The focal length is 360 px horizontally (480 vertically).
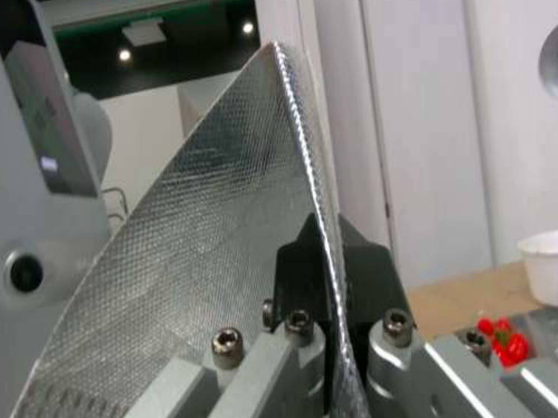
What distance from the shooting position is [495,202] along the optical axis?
4.375 feet

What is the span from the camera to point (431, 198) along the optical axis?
1.333 meters

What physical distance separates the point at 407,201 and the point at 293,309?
4.340 feet

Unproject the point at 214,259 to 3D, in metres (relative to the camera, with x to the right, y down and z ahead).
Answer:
(-0.029, 0.017, 0.166)

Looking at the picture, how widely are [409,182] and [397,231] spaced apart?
0.475 ft

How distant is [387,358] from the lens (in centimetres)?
8.5

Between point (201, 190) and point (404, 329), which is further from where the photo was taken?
point (201, 190)

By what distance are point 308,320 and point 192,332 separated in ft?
0.298

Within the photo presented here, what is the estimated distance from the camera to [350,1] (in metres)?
1.296

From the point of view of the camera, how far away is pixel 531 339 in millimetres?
500

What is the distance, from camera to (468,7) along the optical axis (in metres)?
1.302

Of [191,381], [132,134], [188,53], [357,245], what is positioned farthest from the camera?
[188,53]

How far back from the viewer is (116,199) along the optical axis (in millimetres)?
3005

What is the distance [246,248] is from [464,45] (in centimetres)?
143.2

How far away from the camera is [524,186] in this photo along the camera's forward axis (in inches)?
46.55

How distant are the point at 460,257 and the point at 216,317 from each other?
4.587 feet

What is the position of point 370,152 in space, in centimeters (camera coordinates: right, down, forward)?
(34.3, -15.5, 132.5)

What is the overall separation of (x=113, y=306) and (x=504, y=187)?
1438mm

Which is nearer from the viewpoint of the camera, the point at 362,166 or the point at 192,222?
the point at 192,222

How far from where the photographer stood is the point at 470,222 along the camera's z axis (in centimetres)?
134.7

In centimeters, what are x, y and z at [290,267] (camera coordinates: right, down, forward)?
(0.4, 1.4, 11.0)

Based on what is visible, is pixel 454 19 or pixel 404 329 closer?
pixel 404 329

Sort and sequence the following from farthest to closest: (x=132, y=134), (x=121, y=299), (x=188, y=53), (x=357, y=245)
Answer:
(x=188, y=53)
(x=132, y=134)
(x=121, y=299)
(x=357, y=245)
